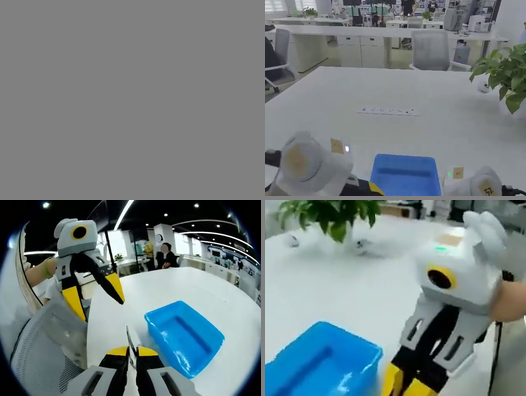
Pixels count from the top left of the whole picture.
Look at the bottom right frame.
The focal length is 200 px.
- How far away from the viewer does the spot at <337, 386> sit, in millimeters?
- Somewhere near 258 mm.
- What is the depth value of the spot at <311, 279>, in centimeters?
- I'd say 53 cm.
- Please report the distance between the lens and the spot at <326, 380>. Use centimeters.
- 26 cm, roughly.
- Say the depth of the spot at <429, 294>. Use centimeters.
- I'd estimate 20 cm.
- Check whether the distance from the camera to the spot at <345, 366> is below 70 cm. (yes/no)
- yes
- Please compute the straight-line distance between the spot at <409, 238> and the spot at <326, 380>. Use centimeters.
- roughly 89 cm
